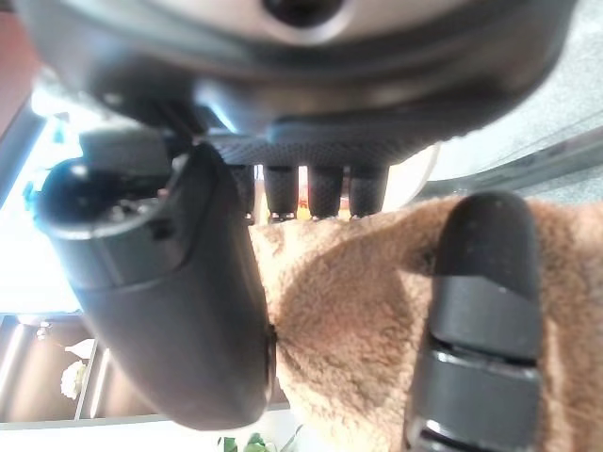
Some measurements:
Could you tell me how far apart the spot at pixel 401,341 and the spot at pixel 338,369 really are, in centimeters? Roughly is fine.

Approximately 2 centimeters

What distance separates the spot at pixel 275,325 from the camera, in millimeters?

Approximately 94 millimeters

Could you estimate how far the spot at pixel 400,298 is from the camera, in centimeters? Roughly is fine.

Approximately 8 centimeters

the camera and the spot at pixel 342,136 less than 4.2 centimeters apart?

No

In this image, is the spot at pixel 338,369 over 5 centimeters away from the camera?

Yes

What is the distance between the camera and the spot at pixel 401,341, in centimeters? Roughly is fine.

Approximately 8 centimeters

